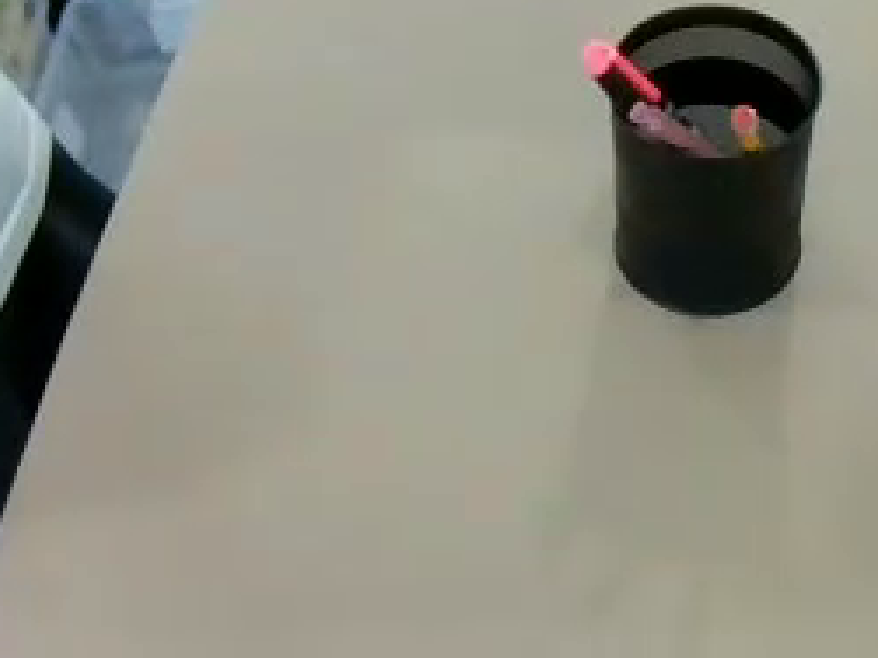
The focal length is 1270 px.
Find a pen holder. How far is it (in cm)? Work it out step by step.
Position in the image: (704, 225)
Opposite edges: (691, 313), (729, 8)
Span in pixels = sqrt((729 - 691)^2 + (313 - 8)^2) = 307 px
Actual span ≈ 12.7 cm
Depth = focal length * actual span / span in pixels = 1270 * 12.7 / 307 = 52.5 cm
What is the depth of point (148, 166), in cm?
60.5
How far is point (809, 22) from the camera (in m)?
0.614
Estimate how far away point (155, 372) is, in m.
0.541
